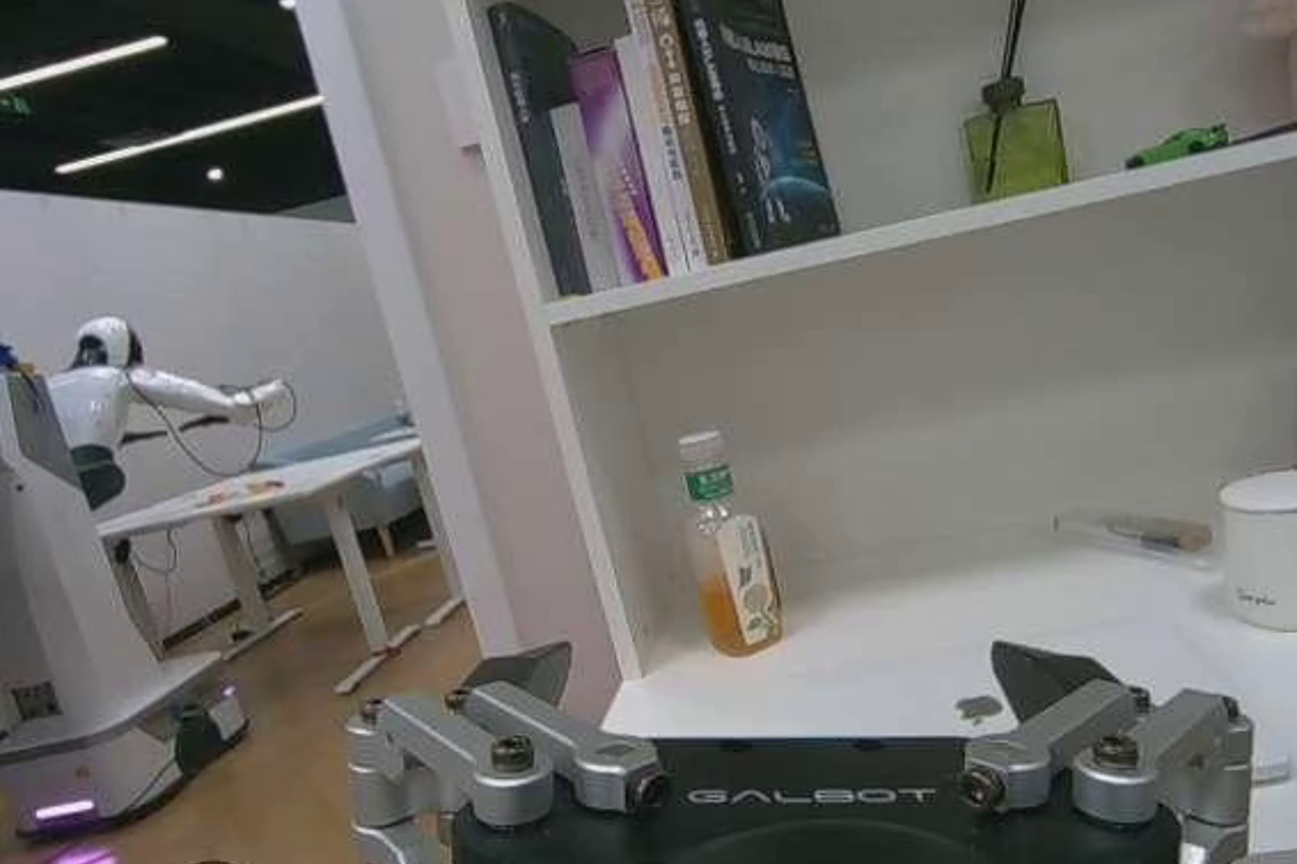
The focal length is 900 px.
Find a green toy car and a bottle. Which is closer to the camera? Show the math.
Green toy car: pixel (1199, 140), depth ~ 70.5 cm
Bottle: pixel (736, 578), depth ~ 78.6 cm
Compare the depths: 70.5 < 78.6
Closer: green toy car
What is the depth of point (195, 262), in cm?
479.1
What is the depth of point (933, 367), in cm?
95.6
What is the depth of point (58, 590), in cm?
238.6
